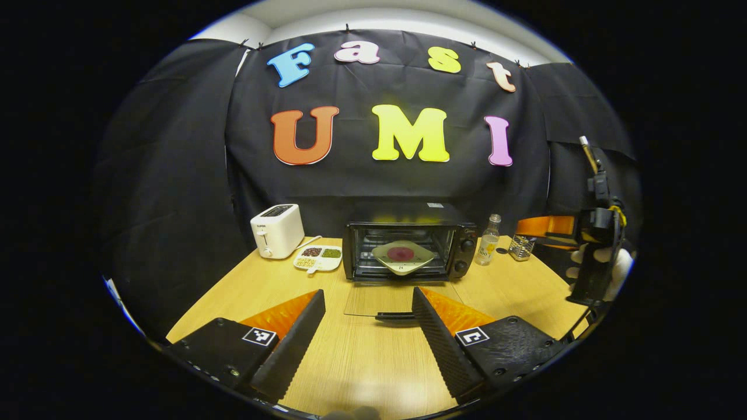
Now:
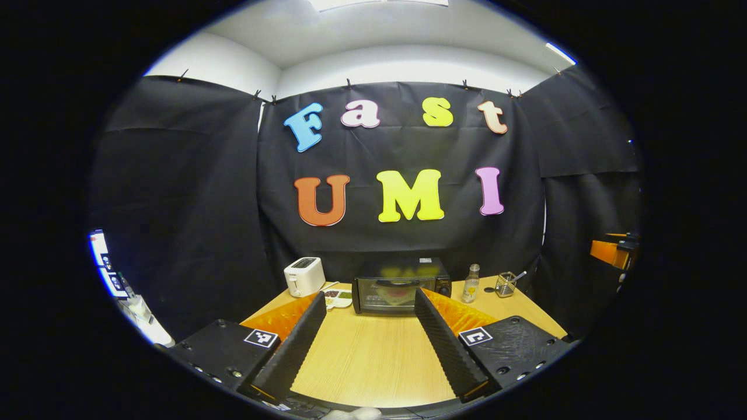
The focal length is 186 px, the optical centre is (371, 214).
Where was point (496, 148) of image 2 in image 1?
[504, 103]
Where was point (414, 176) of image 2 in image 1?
[417, 113]
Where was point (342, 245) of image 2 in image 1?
[326, 188]
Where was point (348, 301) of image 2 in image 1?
[334, 261]
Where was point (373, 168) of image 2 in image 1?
[369, 102]
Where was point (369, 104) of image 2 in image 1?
[369, 45]
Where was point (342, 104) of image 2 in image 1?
[337, 43]
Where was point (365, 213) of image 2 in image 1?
[356, 149]
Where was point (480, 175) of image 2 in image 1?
[489, 122]
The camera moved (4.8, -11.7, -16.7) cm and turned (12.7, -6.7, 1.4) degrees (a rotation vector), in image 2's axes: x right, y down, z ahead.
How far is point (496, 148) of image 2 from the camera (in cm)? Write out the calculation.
Same point in image 1: (504, 103)
Lens distortion: too large to triangulate
Depth by eye ≈ 82.0 cm
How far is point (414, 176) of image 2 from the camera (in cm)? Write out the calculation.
Same point in image 1: (417, 113)
Lens distortion: too large to triangulate
Depth by eye ≈ 90.1 cm
